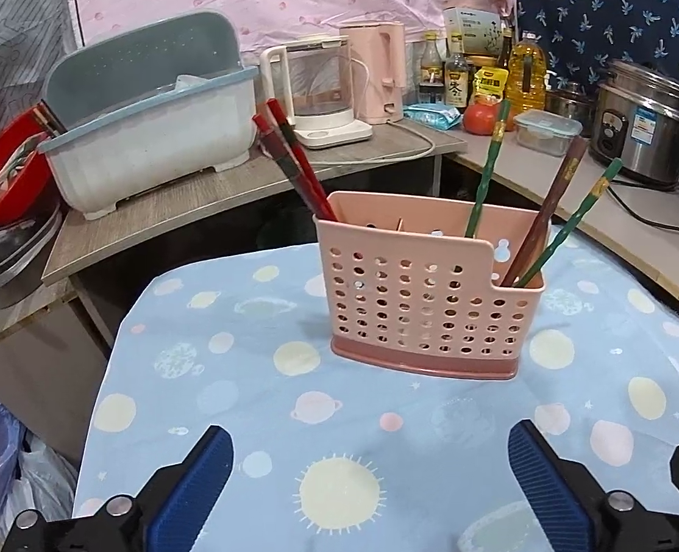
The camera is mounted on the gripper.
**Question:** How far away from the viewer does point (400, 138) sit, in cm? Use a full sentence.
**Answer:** The z-distance from the camera to point (400, 138) is 71.6 centimetres.

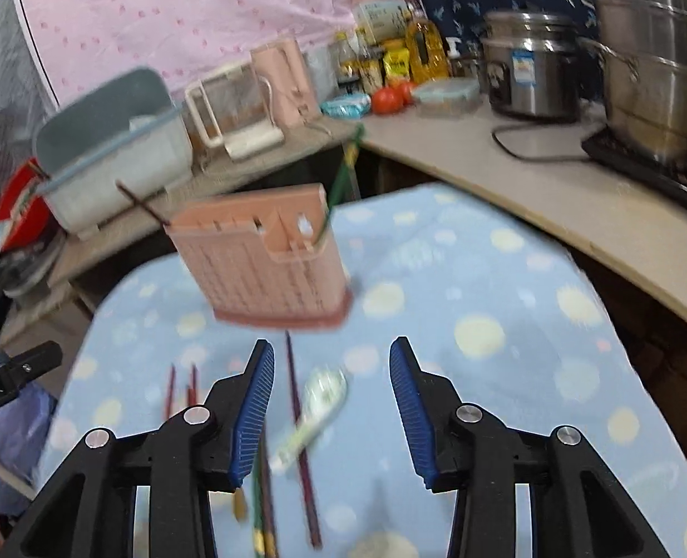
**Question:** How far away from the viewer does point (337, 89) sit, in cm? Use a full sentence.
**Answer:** The z-distance from the camera to point (337, 89) is 98.9 centimetres.

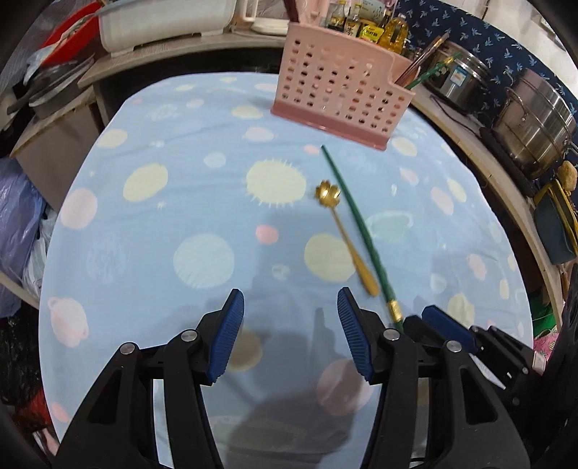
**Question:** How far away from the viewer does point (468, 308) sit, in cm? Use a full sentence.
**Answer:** The z-distance from the camera to point (468, 308) is 18.2 centimetres.

